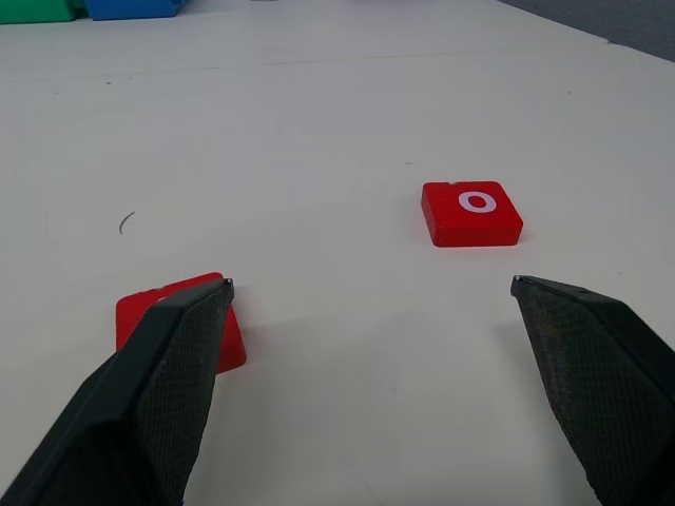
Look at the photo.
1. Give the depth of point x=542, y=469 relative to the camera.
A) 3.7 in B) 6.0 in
A)
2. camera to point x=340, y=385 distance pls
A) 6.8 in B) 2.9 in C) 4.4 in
C)
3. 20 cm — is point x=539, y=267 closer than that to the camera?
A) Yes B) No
A)
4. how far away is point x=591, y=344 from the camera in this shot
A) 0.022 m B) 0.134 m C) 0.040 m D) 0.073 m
D)
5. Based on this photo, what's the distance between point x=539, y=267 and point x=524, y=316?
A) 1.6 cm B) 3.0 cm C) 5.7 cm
C)
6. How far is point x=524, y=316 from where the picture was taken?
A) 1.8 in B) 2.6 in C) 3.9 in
C)
